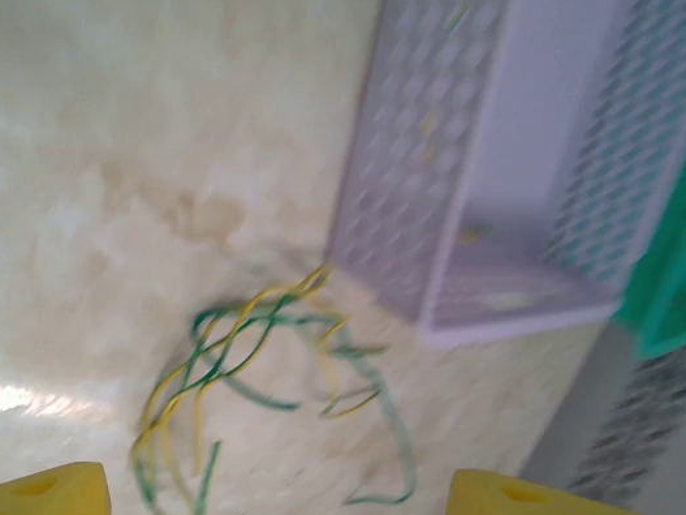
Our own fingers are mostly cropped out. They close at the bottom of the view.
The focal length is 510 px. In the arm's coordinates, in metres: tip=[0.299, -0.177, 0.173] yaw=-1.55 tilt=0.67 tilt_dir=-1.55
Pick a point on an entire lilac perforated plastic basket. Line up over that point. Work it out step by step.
Entire lilac perforated plastic basket: pixel (531, 114)
Where the gripper would land: (35, 253)
Error right in the image: about 0.347 m
Error up in the image: about 0.034 m
Image right, in the arm's axes = (cos(yaw), sin(yaw)) = (cos(-1.55), sin(-1.55)) = (0.021, -1.000)
Image up, in the arm's axes = (-sin(yaw), cos(yaw)) = (1.000, 0.021)
Move = error right * image right + error up * image up = 0.347 * (0.021, -1.000) + 0.034 * (1.000, 0.021) = (0.041, -0.346) m
New position = tip + move = (0.299, -0.177) + (0.041, -0.346) = (0.340, -0.523) m
Distance to move = sqrt(0.041^2 + (-0.346)^2) = 0.348 m
Lined up to begin with (within 0.02 m)? 0.348 >= 0.02, so no
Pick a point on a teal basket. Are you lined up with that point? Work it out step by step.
Teal basket: pixel (655, 290)
Where the gripper would land: (35, 253)
Error right in the image: about 0.400 m
Error up in the image: about -0.087 m
Image right, in the arm's axes = (cos(yaw), sin(yaw)) = (cos(-1.55), sin(-1.55)) = (0.021, -1.000)
Image up, in the arm's axes = (-sin(yaw), cos(yaw)) = (1.000, 0.021)
Move = error right * image right + error up * image up = 0.400 * (0.021, -1.000) + (-0.087) * (1.000, 0.021) = (-0.079, -0.402) m
New position = tip + move = (0.299, -0.177) + (-0.079, -0.402) = (0.220, -0.579) m
Distance to move = sqrt((-0.079)^2 + (-0.402)^2) = 0.410 m
Lined up (within 0.02 m)? 0.410 >= 0.02, so no
